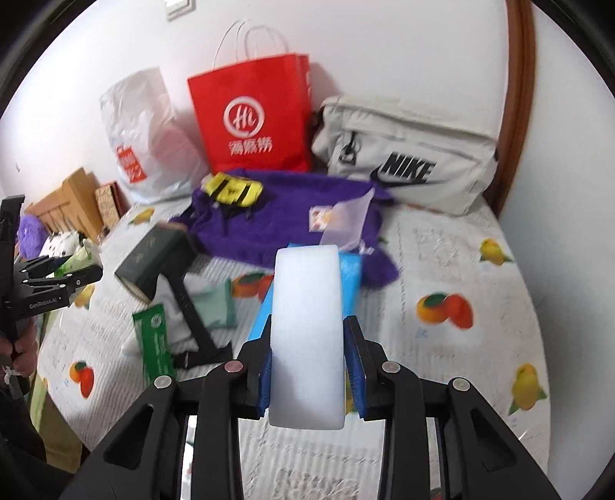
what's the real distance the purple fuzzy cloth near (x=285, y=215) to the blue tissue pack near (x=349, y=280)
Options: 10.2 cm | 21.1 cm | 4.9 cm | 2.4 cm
21.1 cm
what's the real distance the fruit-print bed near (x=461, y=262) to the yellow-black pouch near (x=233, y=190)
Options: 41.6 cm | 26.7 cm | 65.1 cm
41.6 cm
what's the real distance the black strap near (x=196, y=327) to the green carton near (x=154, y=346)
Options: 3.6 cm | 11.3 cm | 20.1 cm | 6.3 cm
6.3 cm
